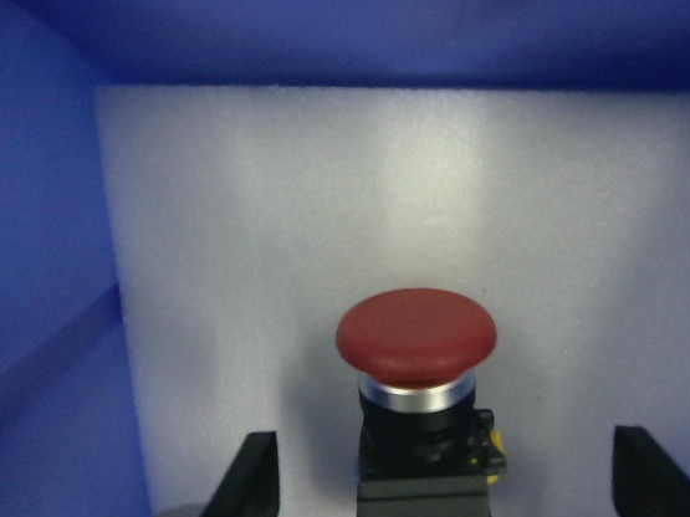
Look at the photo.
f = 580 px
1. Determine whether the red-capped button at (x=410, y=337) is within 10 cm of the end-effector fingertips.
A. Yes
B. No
A
